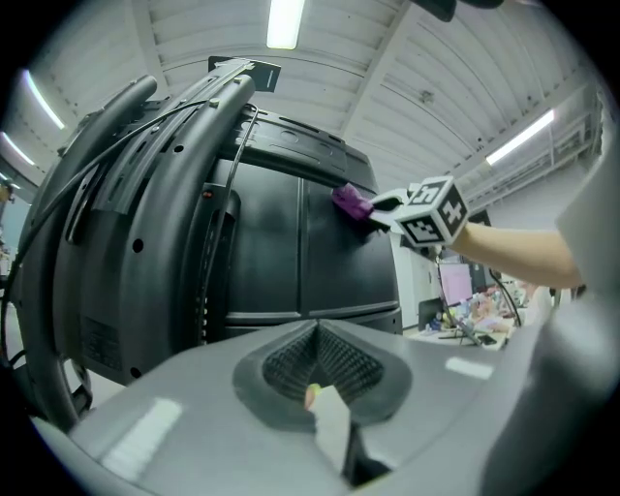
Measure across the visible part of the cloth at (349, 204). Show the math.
Actual span ≈ 5.3 cm
Edge pixels: (344, 211), (360, 192)
Span in pixels = √((360 − 344)² + (211 − 192)²) = 25 px
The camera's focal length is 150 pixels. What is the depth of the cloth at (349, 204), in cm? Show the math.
Depth = focal length × actual span / span in pixels = 150 × 5.3 / 25 = 31.8 cm
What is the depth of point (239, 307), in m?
0.18
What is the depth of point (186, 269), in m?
0.14
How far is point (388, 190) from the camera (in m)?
2.50
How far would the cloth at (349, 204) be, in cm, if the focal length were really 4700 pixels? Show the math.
Depth = focal length × actual span / span in pixels = 4700 × 5.3 / 25 = 996.4 cm
